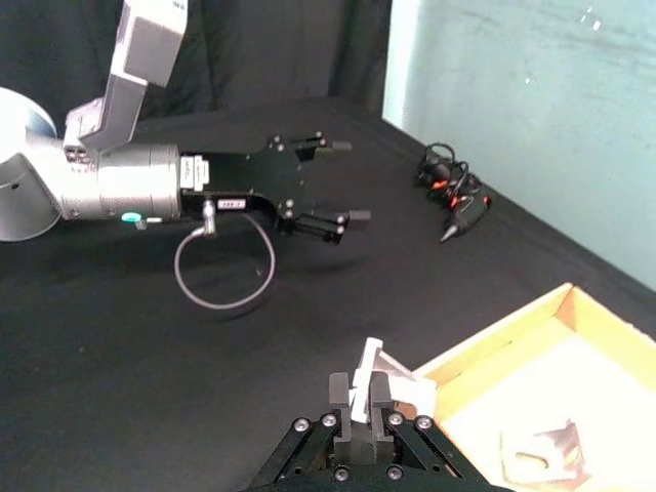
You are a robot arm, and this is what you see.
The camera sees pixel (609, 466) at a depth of 0.280 m.
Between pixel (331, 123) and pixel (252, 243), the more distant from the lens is pixel (331, 123).
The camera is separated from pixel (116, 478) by 0.254 m.
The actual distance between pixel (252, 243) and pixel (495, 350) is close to 0.262 m.
